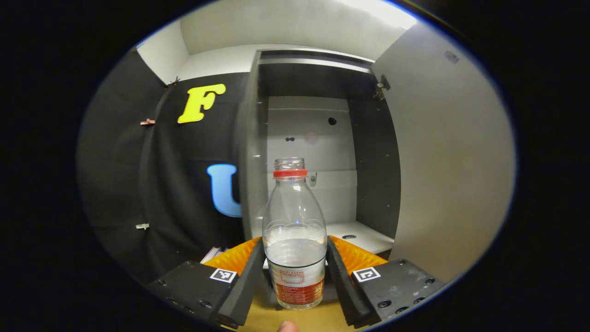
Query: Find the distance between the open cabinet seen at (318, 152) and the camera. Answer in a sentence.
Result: It's roughly 56.6 cm from the lens.
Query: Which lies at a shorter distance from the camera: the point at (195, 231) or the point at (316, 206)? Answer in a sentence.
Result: The point at (316, 206) sits closer.
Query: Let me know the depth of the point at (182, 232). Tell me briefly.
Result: Roughly 58.5 cm.
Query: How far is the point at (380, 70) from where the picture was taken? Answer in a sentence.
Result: The camera is 29.1 cm from the point at (380, 70).
